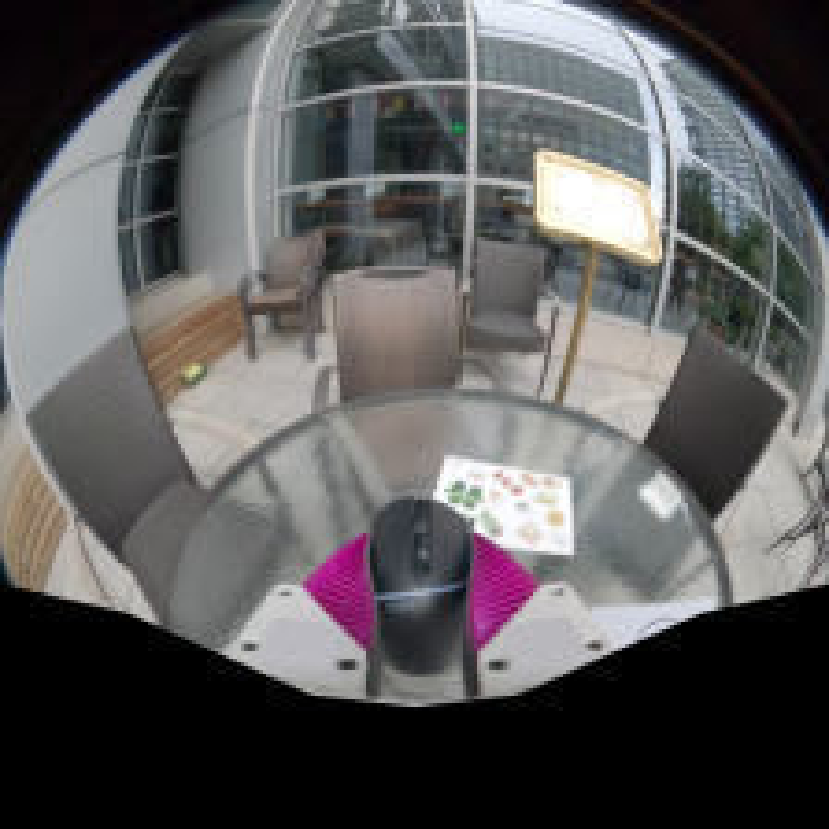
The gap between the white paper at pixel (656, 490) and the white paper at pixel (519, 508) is 150 mm.
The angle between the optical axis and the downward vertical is 53 degrees.
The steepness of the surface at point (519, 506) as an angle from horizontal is 0 degrees.
